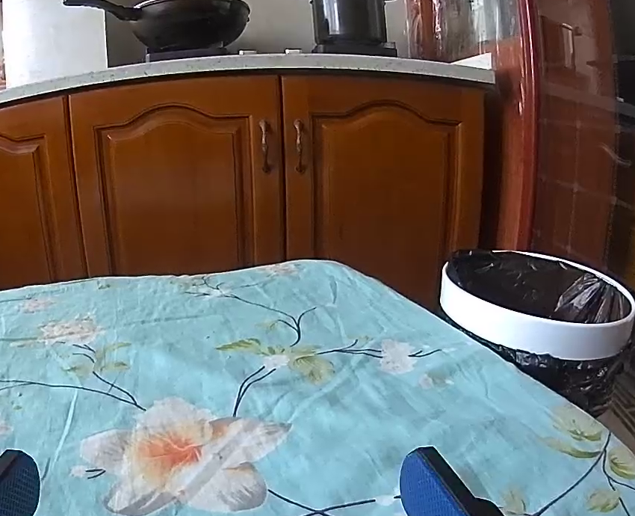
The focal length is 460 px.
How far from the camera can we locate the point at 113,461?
0.203m

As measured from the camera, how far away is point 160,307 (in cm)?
40.6

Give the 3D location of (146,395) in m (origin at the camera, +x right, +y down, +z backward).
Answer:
(-0.107, 0.086, -0.267)

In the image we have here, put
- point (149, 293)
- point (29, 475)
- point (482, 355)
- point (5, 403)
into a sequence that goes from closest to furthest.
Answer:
1. point (29, 475)
2. point (5, 403)
3. point (482, 355)
4. point (149, 293)

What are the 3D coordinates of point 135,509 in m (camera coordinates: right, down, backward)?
(-0.078, 0.112, -0.173)

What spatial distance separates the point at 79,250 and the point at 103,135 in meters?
0.271

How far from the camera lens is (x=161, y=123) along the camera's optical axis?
0.896m

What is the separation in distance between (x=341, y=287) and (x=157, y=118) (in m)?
0.642

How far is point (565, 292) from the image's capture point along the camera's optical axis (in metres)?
0.468

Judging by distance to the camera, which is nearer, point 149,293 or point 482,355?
point 482,355

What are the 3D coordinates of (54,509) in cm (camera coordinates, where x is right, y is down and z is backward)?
(-11.7, 11.4, -16.2)

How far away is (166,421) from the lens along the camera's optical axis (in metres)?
0.242

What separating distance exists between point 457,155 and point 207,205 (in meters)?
0.561

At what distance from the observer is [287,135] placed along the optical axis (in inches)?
36.77

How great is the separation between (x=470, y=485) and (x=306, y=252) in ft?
2.712

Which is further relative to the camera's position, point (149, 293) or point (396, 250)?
point (396, 250)

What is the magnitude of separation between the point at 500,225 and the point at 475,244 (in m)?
0.090

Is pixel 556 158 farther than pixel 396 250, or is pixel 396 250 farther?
pixel 396 250

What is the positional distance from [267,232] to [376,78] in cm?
40.6

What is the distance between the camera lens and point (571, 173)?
745mm

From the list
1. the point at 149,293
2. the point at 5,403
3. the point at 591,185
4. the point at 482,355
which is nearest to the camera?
the point at 5,403

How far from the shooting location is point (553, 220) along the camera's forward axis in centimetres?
81.6

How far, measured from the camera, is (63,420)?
0.231 m
